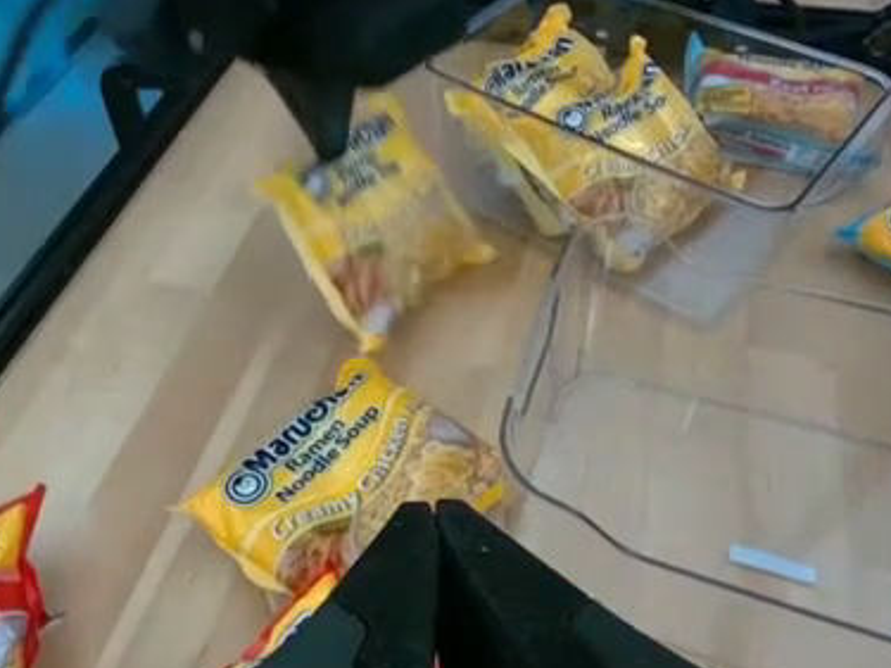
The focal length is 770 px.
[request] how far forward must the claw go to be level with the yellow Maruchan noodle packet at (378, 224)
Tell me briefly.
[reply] 351 millimeters forward.
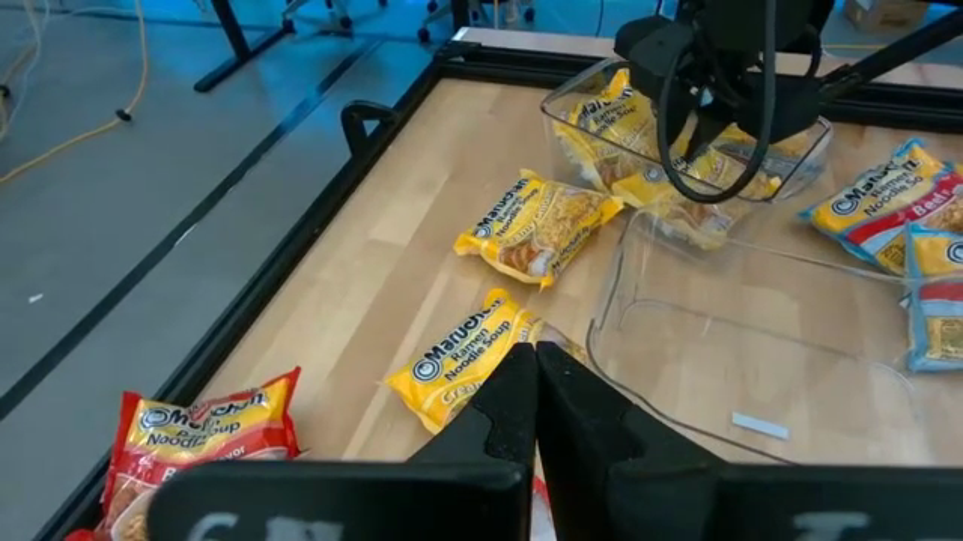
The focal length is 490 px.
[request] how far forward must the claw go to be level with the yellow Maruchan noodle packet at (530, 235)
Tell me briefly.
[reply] 349 millimeters forward.
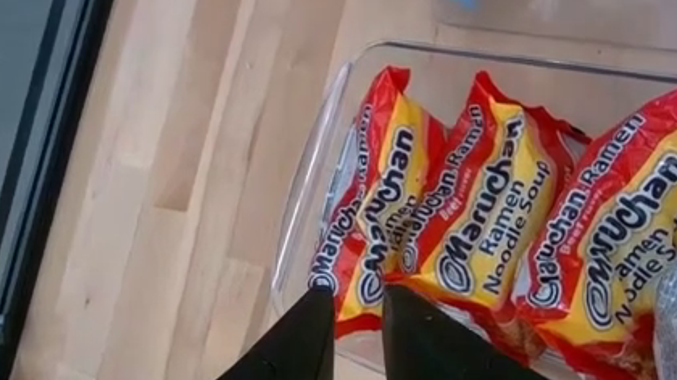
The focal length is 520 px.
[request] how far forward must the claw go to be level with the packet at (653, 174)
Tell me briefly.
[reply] 116 millimeters forward.
